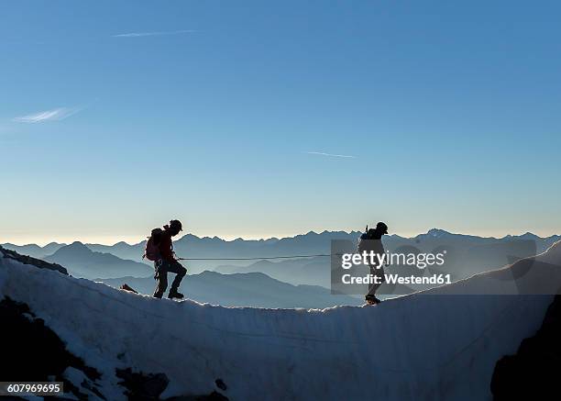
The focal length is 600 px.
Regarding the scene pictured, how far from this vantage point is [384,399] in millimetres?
23422

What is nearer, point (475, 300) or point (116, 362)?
point (116, 362)

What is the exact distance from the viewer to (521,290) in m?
26.7

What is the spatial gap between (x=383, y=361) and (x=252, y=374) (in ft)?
19.0

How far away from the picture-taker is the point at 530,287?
26.6 meters

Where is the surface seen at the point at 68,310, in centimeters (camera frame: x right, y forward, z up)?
(-739, 2088, -383)

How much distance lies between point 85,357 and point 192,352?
3.91 m

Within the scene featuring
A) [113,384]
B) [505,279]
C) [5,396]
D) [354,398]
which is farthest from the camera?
[505,279]

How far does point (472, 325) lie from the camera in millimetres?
25969

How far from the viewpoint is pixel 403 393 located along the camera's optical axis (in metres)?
23.9

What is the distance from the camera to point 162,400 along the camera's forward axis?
19609 mm

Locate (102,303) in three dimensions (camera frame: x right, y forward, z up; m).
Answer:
(-6.48, 21.78, -3.73)

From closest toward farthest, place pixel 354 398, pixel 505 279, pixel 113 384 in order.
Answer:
pixel 113 384 → pixel 354 398 → pixel 505 279

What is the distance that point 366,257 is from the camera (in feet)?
85.3

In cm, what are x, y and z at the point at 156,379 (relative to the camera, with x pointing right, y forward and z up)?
(-420, 2027, -605)

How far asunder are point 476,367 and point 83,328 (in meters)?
15.6

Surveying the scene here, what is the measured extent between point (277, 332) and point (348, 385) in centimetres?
347

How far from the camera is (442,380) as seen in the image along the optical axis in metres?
24.5

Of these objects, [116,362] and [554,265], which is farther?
[554,265]

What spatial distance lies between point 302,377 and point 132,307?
274 inches

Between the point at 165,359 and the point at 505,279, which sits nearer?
the point at 165,359

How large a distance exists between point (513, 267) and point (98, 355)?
1857 centimetres

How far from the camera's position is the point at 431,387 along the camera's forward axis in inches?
955
